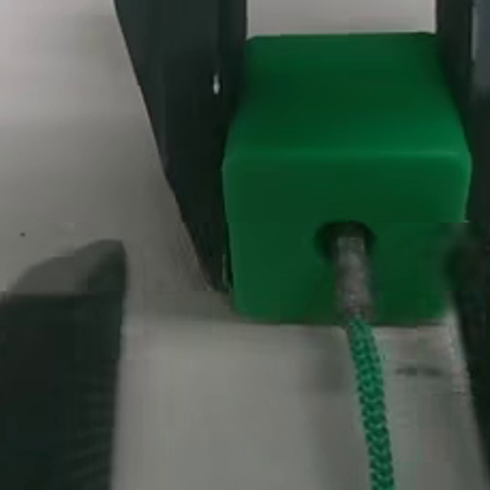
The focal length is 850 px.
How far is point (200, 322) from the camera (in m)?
0.117
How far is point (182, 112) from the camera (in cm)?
10.7
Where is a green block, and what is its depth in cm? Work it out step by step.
Position in the image: (347, 133)
Edge pixels: (223, 179), (467, 179)
Span in the image = 467 - 223 = 244 px
Actual span ≈ 2.8 cm
Distance from the camera = focal length * actual span / span in the image = 850 * 2.8 / 244 = 9.8 cm
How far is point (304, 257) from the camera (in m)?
0.106
